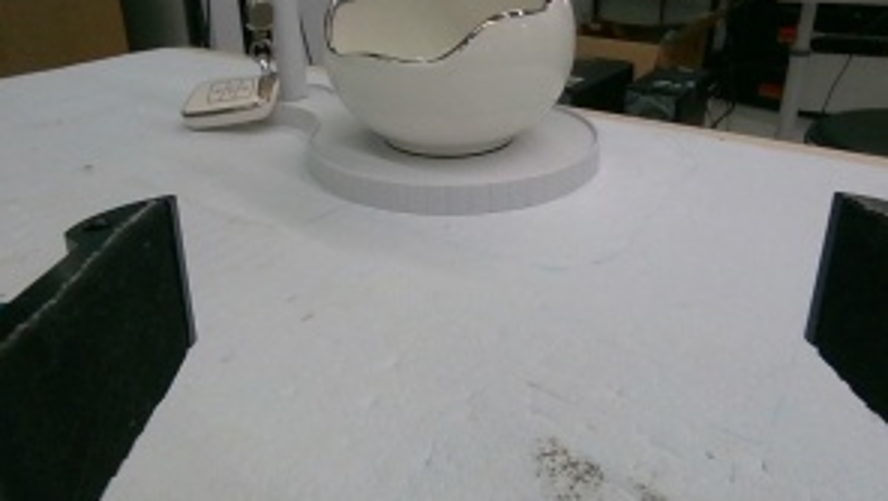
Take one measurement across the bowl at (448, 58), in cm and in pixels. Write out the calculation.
Real size ≈ 12.5 cm
Edge pixels: (336, 95), (571, 13)
Size in the image = √((571 − 336)² + (95 − 13)²) = 249 px
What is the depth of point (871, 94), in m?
1.632
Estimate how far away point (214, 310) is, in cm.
24.0
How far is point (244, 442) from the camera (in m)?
0.180
